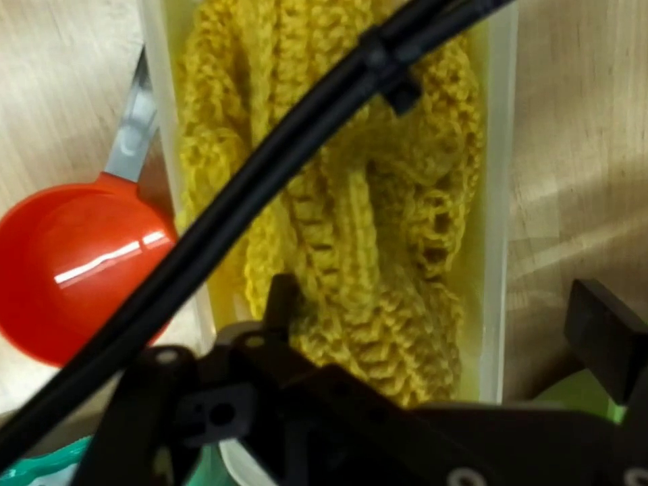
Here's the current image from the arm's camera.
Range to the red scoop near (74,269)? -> 0.232 m.
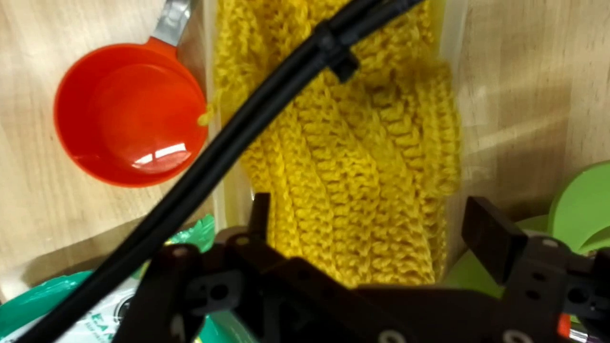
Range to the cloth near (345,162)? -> 0.170 m.
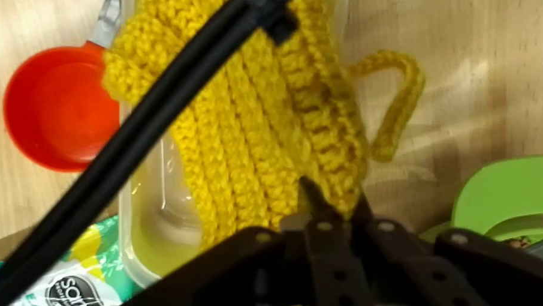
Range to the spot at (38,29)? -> 0.280 m.
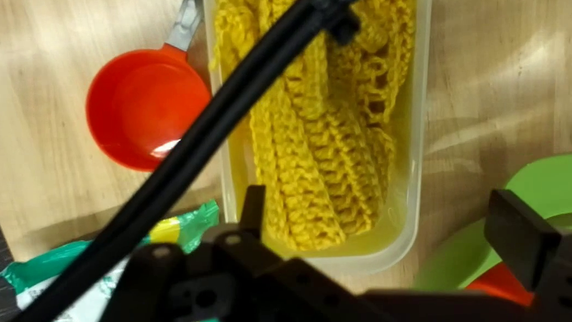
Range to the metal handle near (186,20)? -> 0.267 m.
